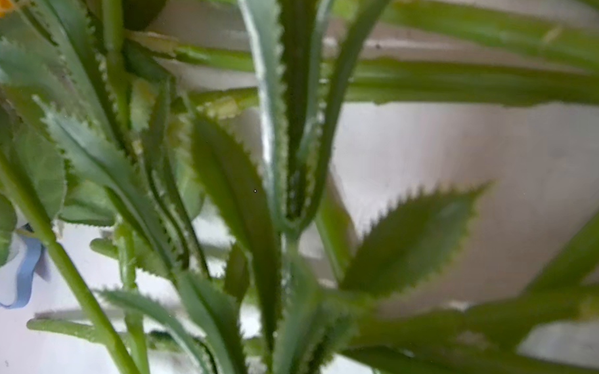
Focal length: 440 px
Give the depth of the point at (407, 173) relative to the camera. Measure in cm. Roughly is fine. Number only.
=> 10
If you measured straight from the point at (584, 172) to the point at (424, 178) with a ruler, what would you get, in cm? Roughly is fine. Number only.
=> 3
I'd like the distance from the camera to the point at (373, 338). Measure in cm. Roughly is fine. Number only.
=> 10
Tell me which of the point at (424, 178) and the point at (573, 42) is more distant from the lens.
=> point at (424, 178)
Work out how far the point at (79, 77) is from the camera's viewpoint. Measure in cm. Roughly is fine. Number only.
=> 11
Estimate, in the real 3D scene, the distance from the point at (573, 42) to the point at (79, 77). Measure in cm. Roughly is fine. Number only.
=> 10
how far is the point at (407, 173) from the point at (373, 338) in real life
Measure in cm. Roughly is fine. Number only.
=> 4
